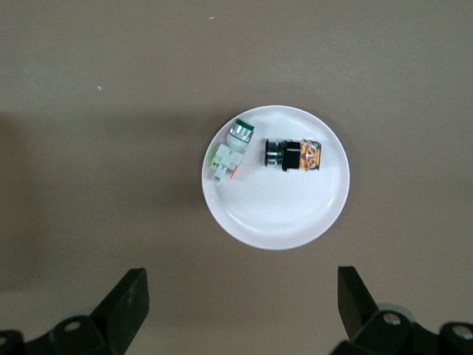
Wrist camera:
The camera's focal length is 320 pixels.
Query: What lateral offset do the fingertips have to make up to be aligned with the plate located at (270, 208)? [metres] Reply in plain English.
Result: The lateral move that lines the hand up with the plate located at (270, 208) is 0.022 m to the right.
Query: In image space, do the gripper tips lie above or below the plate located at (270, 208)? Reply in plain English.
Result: In the picture, the gripper tips are below the plate located at (270, 208).
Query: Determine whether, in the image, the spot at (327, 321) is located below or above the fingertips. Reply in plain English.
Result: The spot at (327, 321) appears below the fingertips in the image.
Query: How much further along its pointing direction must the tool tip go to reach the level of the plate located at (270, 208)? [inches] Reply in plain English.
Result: Ignoring sideways offset, the plate located at (270, 208) is ahead of the fingertips along the gripper's pointing direction by 10.2 in.
